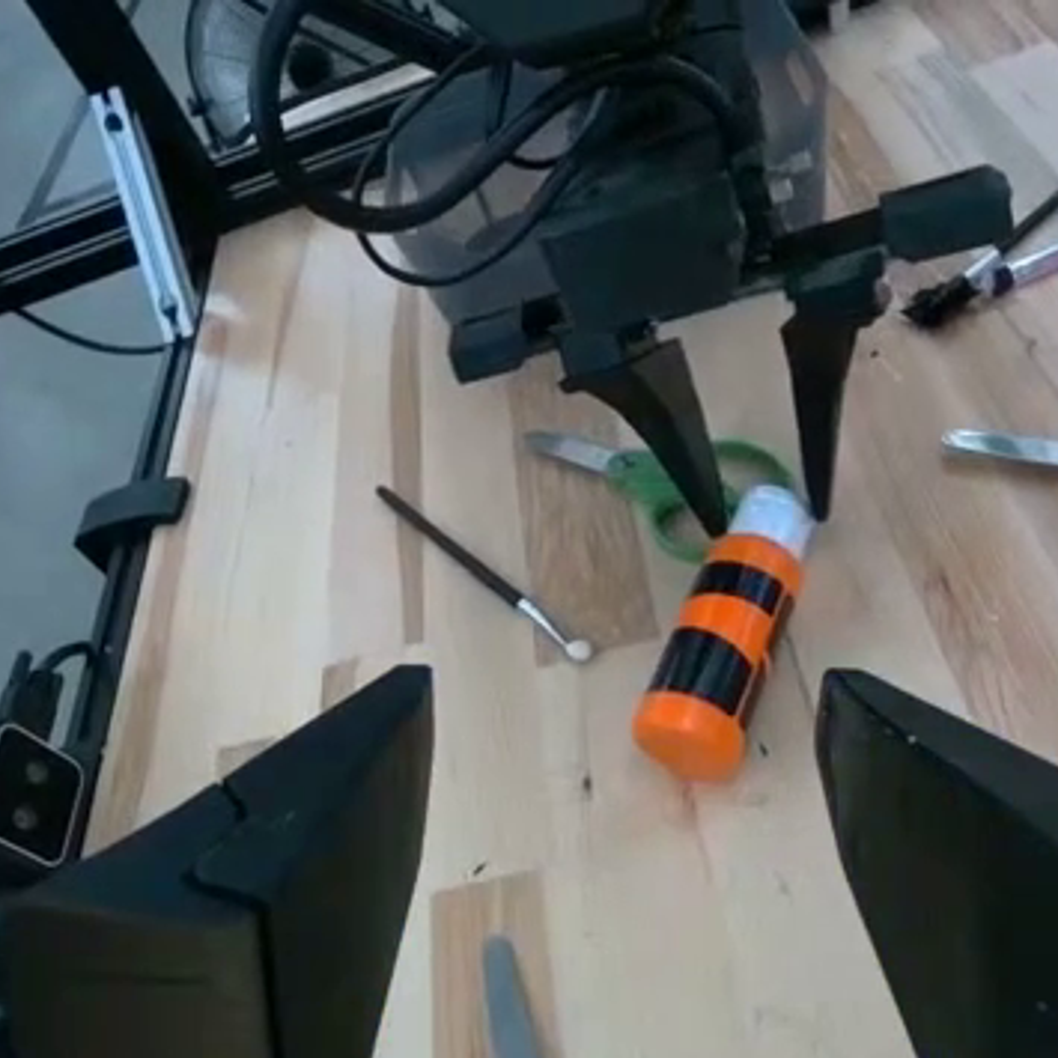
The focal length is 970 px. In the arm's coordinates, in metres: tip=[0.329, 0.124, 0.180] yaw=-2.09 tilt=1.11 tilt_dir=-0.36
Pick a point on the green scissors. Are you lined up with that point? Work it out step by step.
Green scissors: at (585, 451)
Where the gripper would land if lowered vertically: below the picture
Error right in the picture ≈ -0.049 m
Error up in the picture ≈ 0.244 m
Picture right, in the arm's axes = (cos(yaw), sin(yaw)) = (cos(-2.09), sin(-2.09)) = (-0.496, -0.868)
Picture up, in the arm's axes = (-sin(yaw), cos(yaw)) = (0.868, -0.496)
Move = error right · picture right + error up · picture up = -0.049 · (-0.496, -0.868) + 0.244 · (0.868, -0.496) = (0.236, -0.078) m
Goal = tip + move = (0.329, 0.124) + (0.236, -0.078) = (0.565, 0.046) m
Length of the move = √(0.236² + (-0.078)²) = 0.249 m
Lined up (within 0.02 m)? 0.249 ≥ 0.02, so no
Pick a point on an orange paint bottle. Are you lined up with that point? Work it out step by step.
Orange paint bottle: at (698, 701)
Where the gripper would land if lowered vertically: below the picture
Error right in the picture ≈ -0.013 m
Error up in the picture ≈ 0.100 m
Picture right, in the arm's axes = (cos(yaw), sin(yaw)) = (cos(-2.09), sin(-2.09)) = (-0.496, -0.868)
Picture up, in the arm's axes = (-sin(yaw), cos(yaw)) = (0.868, -0.496)
Move = error right · picture right + error up · picture up = -0.013 · (-0.496, -0.868) + 0.100 · (0.868, -0.496) = (0.093, -0.038) m
Goal = tip + move = (0.329, 0.124) + (0.093, -0.038) = (0.422, 0.086) m
Length of the move = √(0.093² + (-0.038)²) = 0.100 m
Lined up (within 0.02 m)? 0.100 ≥ 0.02, so no
